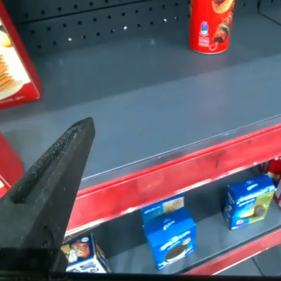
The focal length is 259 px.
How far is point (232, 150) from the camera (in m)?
0.28
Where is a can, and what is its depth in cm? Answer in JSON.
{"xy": [210, 25], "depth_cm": 37.0}
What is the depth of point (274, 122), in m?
0.29
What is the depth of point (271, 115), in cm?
29.9
